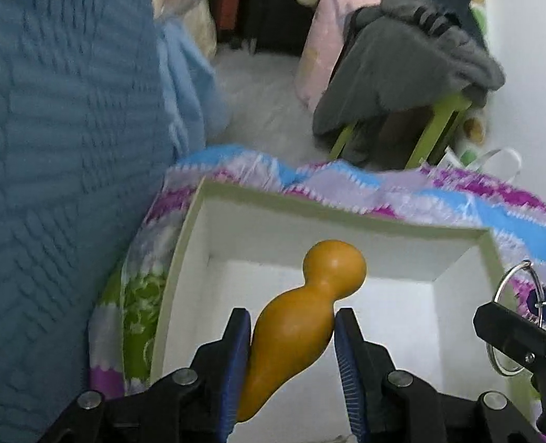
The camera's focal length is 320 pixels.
**Question:** In this photo, does the spot at <85, 117> lie less than 20 cm from the point the shot was taken from? (Y/N)
**Answer:** Y.

**Question:** i need the depth for the spot at <323, 154>
Measure in centimetres.
**Answer:** Approx. 104 cm.

**Question:** Depth reading at the spot at <356, 53>? Measure in centimetres.
**Answer:** Approx. 74 cm.

**Question:** Out of the spot at <207, 386> and the spot at <318, 23>, which is closer in?
**Answer:** The spot at <207, 386>.

**Question:** How far apart, point to point, are the spot at <522, 423> and the spot at <318, 23>? Measure in centimetres.
**Answer:** Approx. 118 cm.

**Question:** Along the viewing direction, how far away is the spot at <522, 423>? Measure in centimetres.
**Answer:** Approx. 5 cm.

